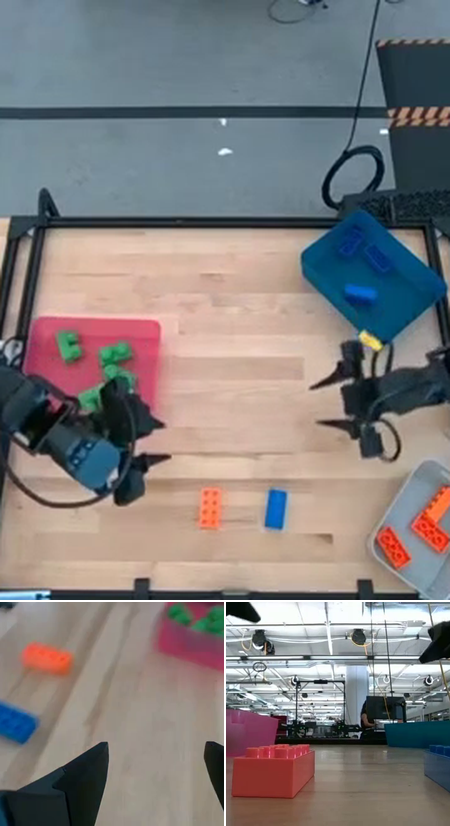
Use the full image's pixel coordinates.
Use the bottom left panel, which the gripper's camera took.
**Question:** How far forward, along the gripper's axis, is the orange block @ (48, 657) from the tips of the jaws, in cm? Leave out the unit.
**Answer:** 20.5

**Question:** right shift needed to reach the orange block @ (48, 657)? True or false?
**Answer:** False

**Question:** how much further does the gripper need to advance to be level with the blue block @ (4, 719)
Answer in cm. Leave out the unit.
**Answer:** 11.2

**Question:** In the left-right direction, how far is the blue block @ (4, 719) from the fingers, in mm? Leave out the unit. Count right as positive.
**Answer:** -161

